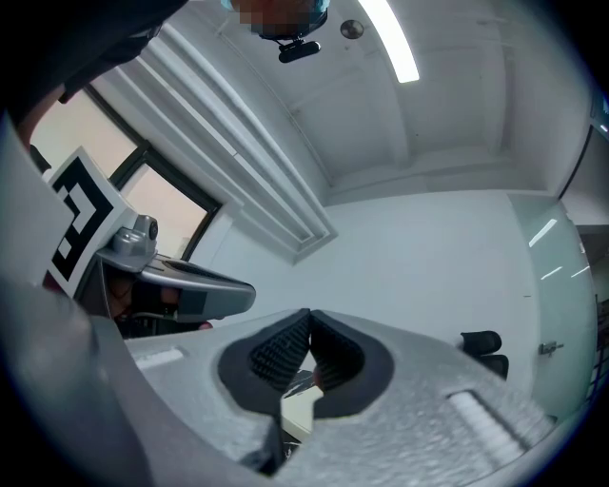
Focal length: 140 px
| further back: the spot at pixel [414, 127] or the spot at pixel [183, 197] | the spot at pixel [414, 127] |
| the spot at pixel [195, 237] z distance from camera | 115 centimetres |
| depth of the spot at pixel [203, 255] | 100 centimetres |
| distance from the spot at pixel [195, 237] to the spot at pixel [371, 165] | 270 centimetres |
| 3D dist the spot at pixel [363, 297] to the spot at pixel [203, 255] | 141 centimetres |
| depth reading for the spot at pixel [371, 165] | 219 centimetres |
| the spot at pixel [363, 297] range from camera | 120 centimetres |
